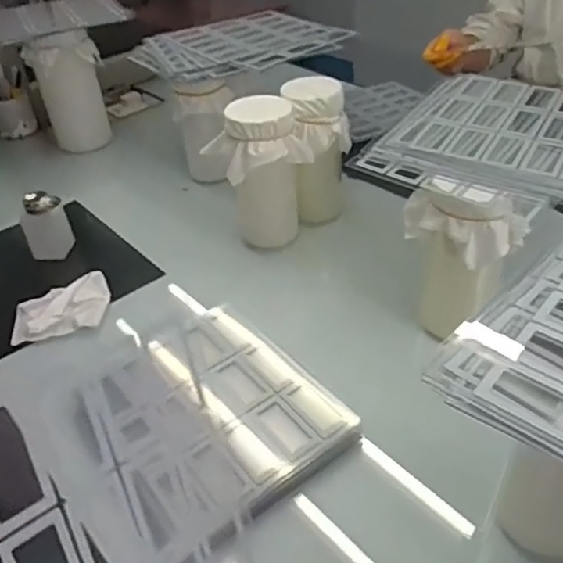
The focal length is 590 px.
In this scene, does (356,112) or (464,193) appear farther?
(356,112)

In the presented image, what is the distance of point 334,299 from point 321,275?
0.158 feet

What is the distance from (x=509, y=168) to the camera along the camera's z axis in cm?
65.4

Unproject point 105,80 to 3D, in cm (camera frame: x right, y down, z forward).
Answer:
(-46.4, -53.1, 155.8)

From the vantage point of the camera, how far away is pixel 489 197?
2.063 ft

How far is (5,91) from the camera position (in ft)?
4.527

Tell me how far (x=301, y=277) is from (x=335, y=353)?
0.494 feet

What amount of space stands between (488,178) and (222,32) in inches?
27.51

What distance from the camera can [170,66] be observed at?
3.404 feet

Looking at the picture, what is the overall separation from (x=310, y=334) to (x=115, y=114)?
32.61 inches

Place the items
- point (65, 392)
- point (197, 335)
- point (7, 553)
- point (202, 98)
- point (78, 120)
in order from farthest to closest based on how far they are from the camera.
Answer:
point (78, 120) > point (202, 98) > point (197, 335) > point (65, 392) > point (7, 553)

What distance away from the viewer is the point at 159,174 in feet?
3.839

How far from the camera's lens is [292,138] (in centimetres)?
84.0

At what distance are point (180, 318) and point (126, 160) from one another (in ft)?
1.652

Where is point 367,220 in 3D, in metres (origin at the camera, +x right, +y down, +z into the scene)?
(0.150, -0.107, 1.029)

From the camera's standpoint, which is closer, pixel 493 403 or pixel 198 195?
pixel 493 403

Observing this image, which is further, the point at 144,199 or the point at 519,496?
the point at 144,199

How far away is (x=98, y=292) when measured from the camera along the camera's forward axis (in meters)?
0.881

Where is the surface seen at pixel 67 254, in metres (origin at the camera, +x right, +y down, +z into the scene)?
(-0.360, -0.045, 0.992)

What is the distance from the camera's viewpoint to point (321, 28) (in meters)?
1.106

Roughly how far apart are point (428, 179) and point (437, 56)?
22.57 inches

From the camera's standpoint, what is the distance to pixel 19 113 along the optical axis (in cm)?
140.1

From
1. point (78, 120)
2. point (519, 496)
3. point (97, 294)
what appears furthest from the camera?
point (78, 120)
